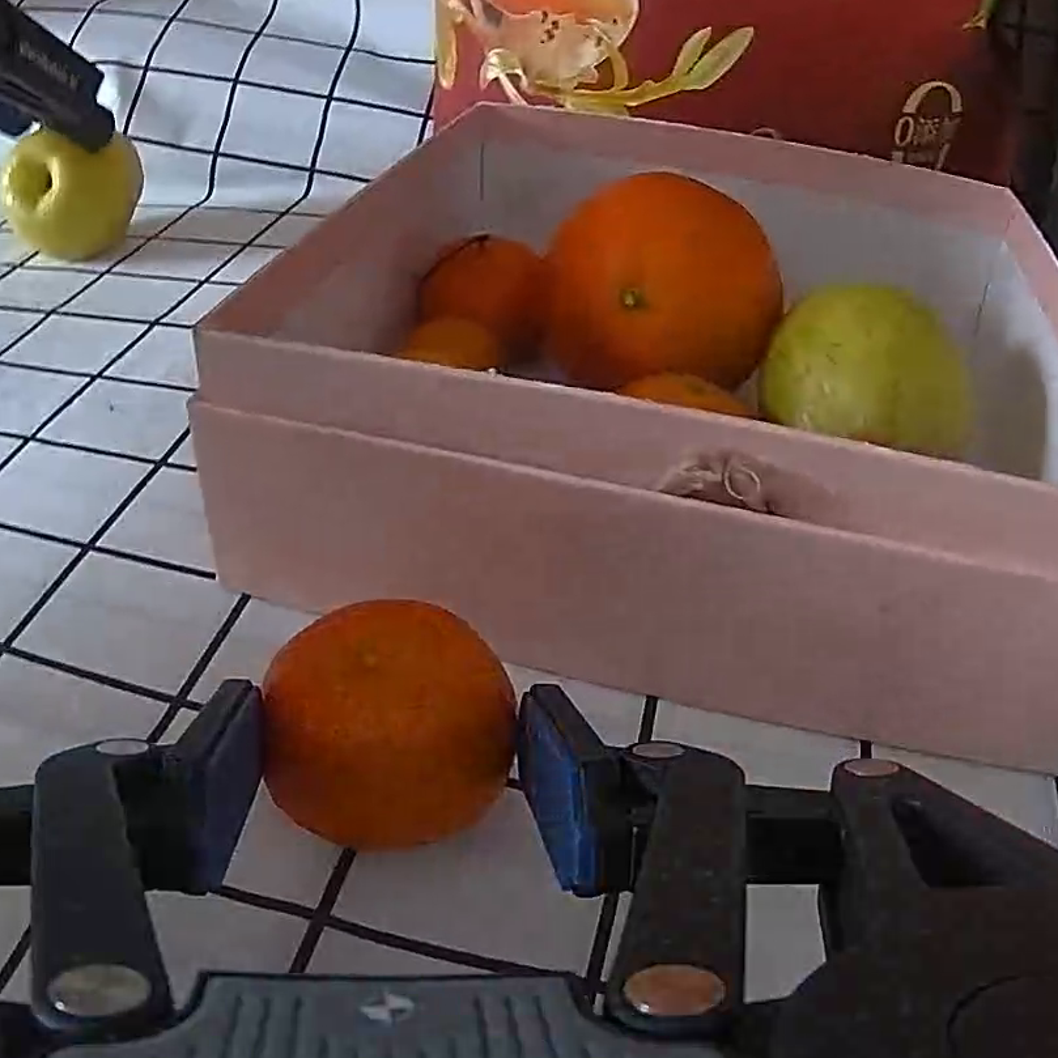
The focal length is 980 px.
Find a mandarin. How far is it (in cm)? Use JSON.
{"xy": [387, 725], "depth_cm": 13.6}
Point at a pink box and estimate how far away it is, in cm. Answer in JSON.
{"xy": [692, 561], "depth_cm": 17.2}
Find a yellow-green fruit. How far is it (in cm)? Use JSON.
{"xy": [869, 372], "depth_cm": 20.9}
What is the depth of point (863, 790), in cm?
8.3
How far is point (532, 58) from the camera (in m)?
0.35
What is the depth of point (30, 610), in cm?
22.3
